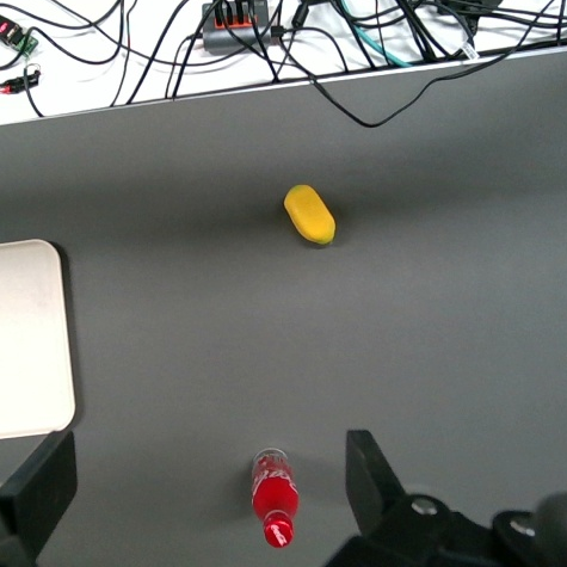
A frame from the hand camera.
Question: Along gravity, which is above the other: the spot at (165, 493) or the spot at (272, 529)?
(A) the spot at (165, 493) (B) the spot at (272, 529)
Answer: (B) the spot at (272, 529)

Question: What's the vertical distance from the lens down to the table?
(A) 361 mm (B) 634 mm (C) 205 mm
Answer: (B) 634 mm

